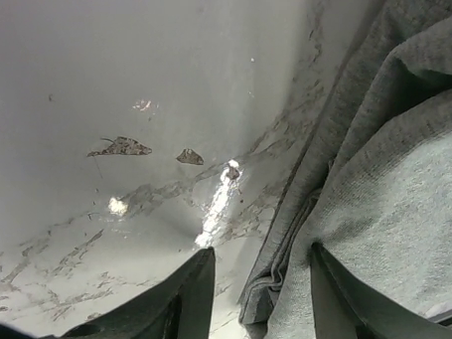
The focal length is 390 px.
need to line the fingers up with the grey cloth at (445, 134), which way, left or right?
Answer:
right
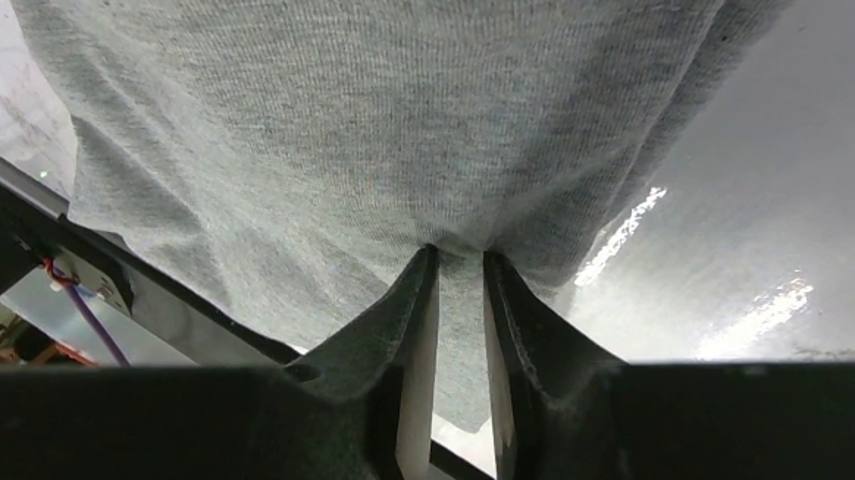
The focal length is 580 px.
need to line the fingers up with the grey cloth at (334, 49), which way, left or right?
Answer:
left
